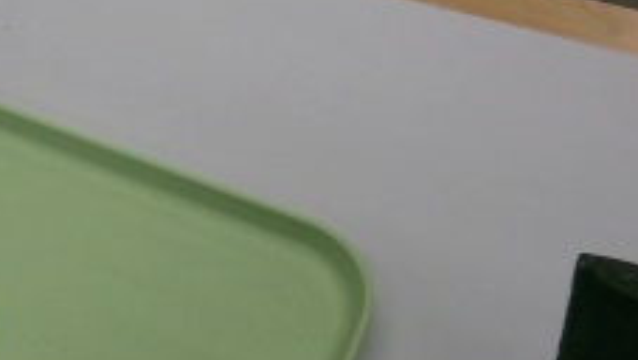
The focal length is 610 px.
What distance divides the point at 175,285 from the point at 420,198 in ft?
0.36

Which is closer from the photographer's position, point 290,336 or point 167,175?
point 290,336

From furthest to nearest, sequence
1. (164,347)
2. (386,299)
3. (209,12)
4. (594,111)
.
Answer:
1. (209,12)
2. (594,111)
3. (386,299)
4. (164,347)

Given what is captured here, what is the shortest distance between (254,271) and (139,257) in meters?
0.04

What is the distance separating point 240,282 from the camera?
22.0cm

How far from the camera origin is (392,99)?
12.22 inches

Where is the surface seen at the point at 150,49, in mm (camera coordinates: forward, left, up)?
(318, 88, 69)

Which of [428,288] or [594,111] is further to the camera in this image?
[594,111]

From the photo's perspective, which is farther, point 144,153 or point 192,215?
point 144,153

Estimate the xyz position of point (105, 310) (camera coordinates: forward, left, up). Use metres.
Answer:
(0.203, 0.074, -0.046)

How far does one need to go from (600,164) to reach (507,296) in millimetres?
95

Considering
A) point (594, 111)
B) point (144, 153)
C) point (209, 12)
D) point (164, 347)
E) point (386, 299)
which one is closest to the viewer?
point (164, 347)

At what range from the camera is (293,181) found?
0.860 feet

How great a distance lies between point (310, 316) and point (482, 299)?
64mm

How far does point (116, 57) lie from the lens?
0.31 meters

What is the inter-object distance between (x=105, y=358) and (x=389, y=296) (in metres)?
0.10

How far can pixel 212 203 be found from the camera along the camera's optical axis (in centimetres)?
24.0

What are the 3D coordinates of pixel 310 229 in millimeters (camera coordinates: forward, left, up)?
(232, 4, -19)

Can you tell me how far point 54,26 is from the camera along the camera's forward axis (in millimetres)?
323

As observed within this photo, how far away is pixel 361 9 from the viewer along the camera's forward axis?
0.37m

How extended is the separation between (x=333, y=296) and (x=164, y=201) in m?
0.08

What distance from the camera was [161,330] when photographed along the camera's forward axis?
0.20 meters

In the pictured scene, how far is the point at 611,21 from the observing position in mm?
426
